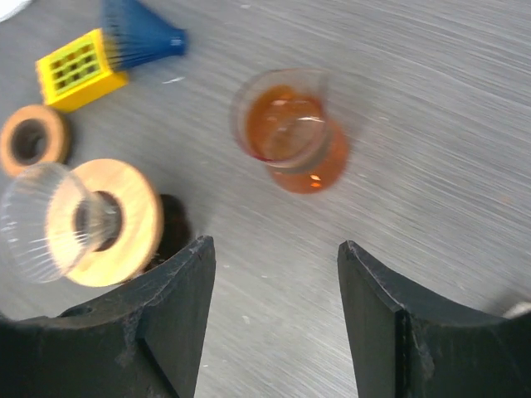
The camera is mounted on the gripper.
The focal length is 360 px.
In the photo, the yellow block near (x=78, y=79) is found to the left of the gripper.
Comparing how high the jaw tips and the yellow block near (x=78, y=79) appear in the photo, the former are lower.
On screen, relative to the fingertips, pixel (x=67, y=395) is lower.
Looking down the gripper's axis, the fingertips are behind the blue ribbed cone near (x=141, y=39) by 12 in.
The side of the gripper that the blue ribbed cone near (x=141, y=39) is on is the left.
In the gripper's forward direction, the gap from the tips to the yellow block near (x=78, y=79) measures 12 in.
